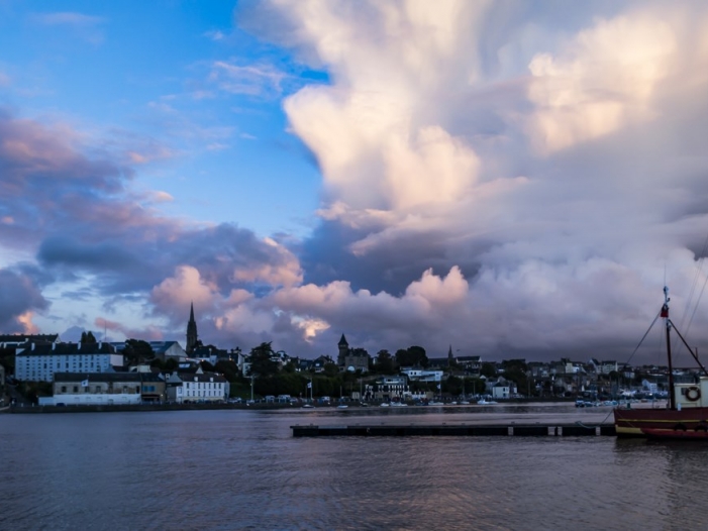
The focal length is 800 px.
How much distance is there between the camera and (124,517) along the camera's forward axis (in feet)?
110

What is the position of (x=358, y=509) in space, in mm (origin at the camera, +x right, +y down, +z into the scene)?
(188, 10242, 33493)

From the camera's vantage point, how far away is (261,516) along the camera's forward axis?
32610 mm

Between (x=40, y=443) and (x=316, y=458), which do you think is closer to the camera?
(x=316, y=458)

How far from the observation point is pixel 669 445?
5422 cm

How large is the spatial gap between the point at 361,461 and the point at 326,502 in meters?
16.6

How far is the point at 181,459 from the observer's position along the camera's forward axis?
191ft

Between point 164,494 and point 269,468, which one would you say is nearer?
point 164,494

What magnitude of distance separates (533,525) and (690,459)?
2188cm

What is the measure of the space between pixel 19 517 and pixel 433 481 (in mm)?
19315

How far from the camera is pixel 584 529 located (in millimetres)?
27541

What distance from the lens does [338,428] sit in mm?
76342

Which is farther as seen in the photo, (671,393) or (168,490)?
(671,393)

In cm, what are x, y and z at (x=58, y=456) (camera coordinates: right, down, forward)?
(-2222, 1444, 6196)

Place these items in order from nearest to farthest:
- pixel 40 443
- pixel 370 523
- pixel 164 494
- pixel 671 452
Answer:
pixel 370 523 < pixel 164 494 < pixel 671 452 < pixel 40 443

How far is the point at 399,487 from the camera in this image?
130 ft

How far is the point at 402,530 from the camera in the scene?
28.5 meters

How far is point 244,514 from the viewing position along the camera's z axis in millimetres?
33137

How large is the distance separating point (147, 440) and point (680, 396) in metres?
49.9

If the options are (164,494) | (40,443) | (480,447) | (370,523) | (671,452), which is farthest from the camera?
(40,443)

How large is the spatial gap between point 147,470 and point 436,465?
18124 mm

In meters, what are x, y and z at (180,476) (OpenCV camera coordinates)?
(-10.03, 12.29, 47.15)

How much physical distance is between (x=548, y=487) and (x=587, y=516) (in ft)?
24.8
